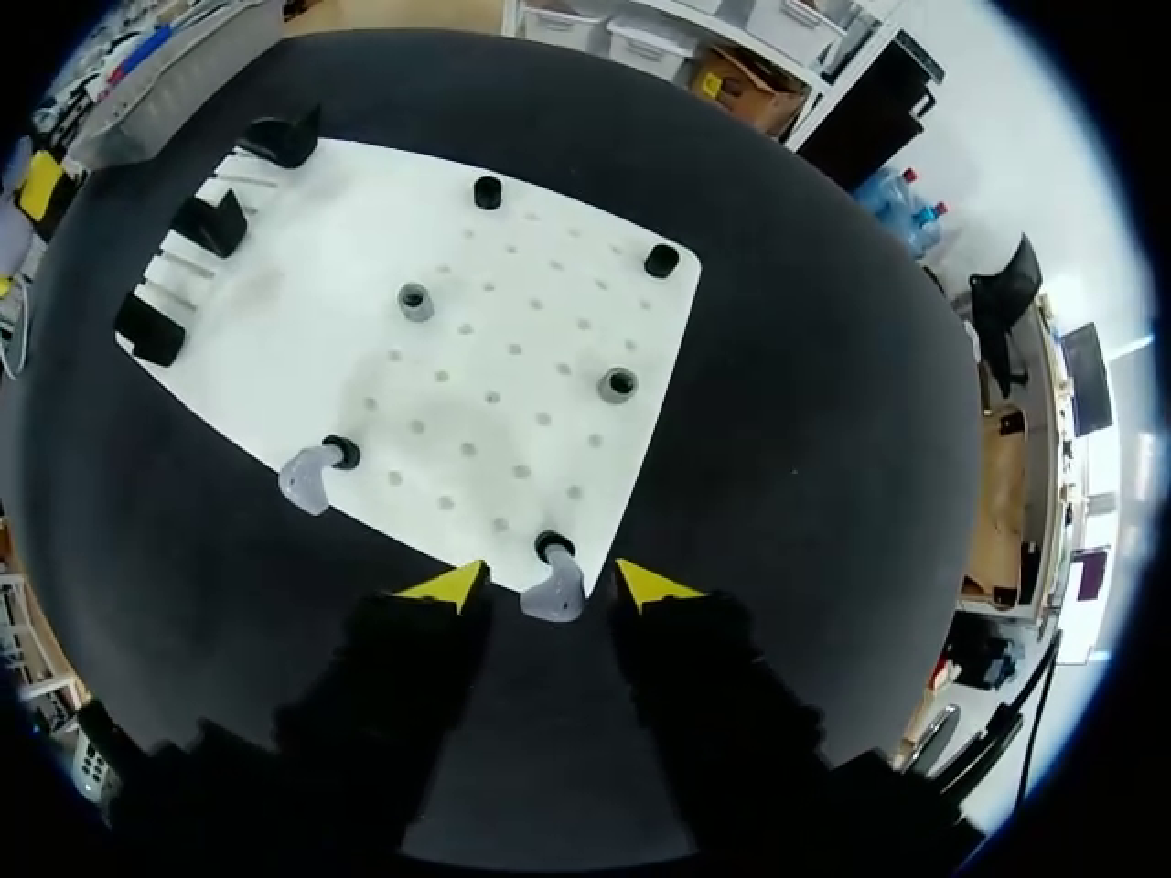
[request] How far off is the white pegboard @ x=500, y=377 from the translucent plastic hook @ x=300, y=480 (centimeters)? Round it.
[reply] 8
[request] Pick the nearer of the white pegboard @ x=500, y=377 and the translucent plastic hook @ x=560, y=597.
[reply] translucent plastic hook
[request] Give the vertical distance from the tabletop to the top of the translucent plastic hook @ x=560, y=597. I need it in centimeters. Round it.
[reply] 4
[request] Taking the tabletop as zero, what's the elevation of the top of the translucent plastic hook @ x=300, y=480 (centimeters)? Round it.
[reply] 4
